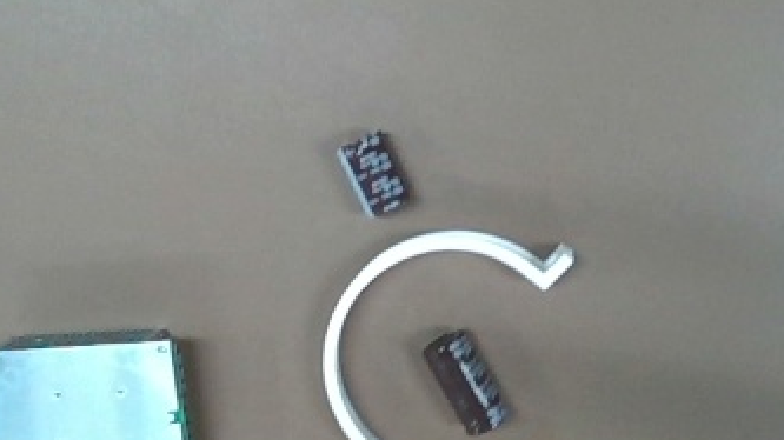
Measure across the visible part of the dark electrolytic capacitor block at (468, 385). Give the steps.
True span: about 6.5 cm
Endpoints: (442, 338), (493, 428)
Apparent span = sqrt((493 - 442)^2 + (428 - 338)^2) = 103 px
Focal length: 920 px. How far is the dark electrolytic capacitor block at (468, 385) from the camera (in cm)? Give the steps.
Depth = focal length * true span / apparent span = 920 * 6.5 / 103 = 58.1 cm
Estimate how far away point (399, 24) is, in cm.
55.7
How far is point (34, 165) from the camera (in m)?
0.593
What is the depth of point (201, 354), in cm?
60.5
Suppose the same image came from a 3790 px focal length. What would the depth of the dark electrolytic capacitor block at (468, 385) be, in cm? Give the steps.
Depth = focal length * true span / apparent span = 3790 * 6.5 / 103 = 239.2 cm
